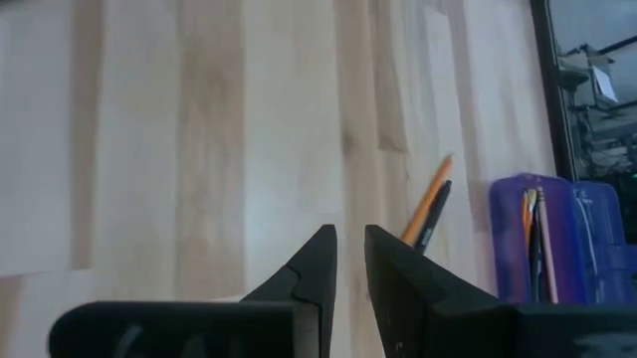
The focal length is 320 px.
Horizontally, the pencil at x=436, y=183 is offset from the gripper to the right.
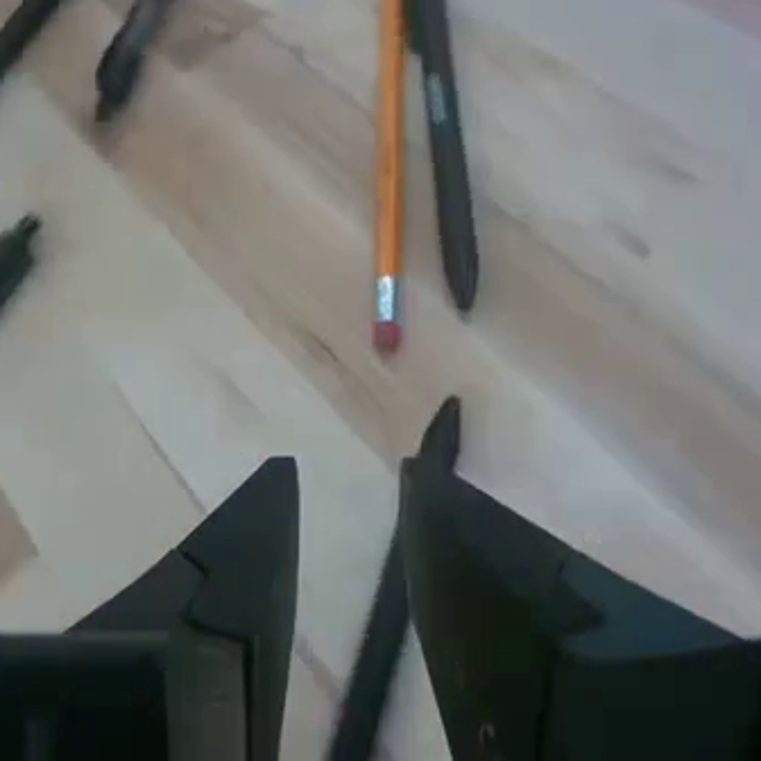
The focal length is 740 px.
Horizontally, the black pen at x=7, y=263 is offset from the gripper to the left.
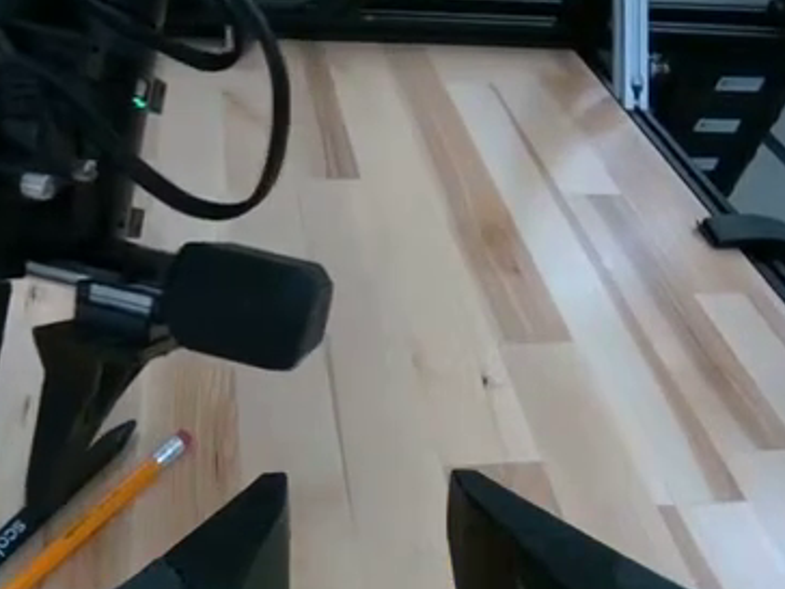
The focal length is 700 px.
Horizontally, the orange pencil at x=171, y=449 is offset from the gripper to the left.
